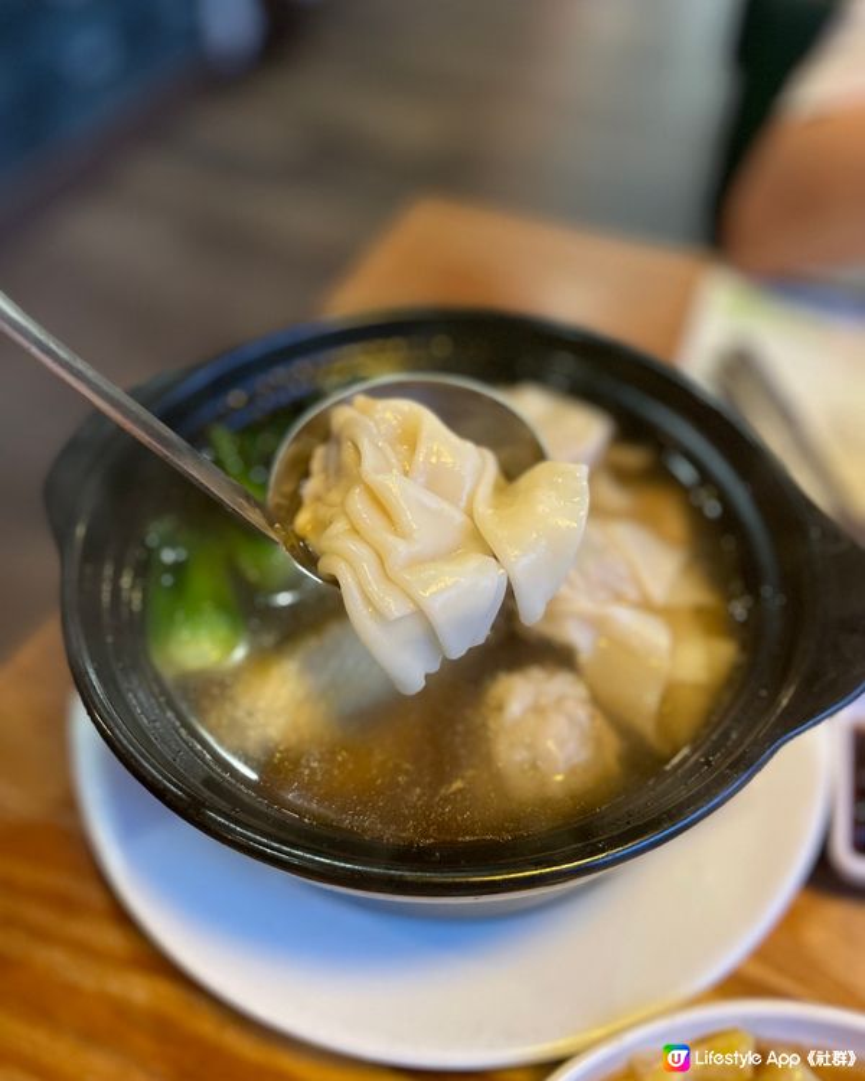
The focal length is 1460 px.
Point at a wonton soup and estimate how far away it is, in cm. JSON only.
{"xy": [483, 699], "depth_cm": 33.7}
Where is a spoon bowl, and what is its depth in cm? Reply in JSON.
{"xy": [420, 389], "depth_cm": 35.5}
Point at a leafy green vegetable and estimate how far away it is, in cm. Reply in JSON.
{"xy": [192, 603], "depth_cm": 35.2}
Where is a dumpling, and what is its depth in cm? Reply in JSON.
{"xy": [433, 534], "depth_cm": 32.1}
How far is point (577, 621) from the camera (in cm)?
34.7
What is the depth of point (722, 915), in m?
0.324
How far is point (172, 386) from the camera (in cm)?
36.1
